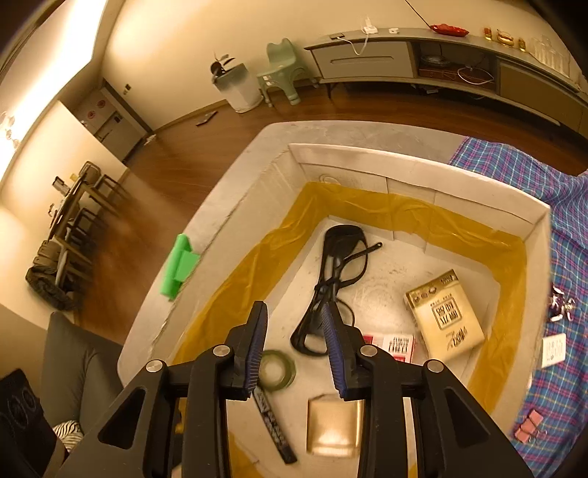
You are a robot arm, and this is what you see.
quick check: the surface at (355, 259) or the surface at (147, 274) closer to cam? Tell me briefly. Pretty sure it's the surface at (355, 259).
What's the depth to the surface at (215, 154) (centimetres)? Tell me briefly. It's roughly 162.7 cm from the lens.
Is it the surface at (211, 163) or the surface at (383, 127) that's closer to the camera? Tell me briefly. The surface at (383, 127), by the look of it.
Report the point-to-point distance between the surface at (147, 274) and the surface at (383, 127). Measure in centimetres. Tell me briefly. I'd say 153.7 cm.
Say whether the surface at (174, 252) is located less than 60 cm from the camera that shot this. yes
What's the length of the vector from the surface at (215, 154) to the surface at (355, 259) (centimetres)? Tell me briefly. About 172.9 cm, straight-line.
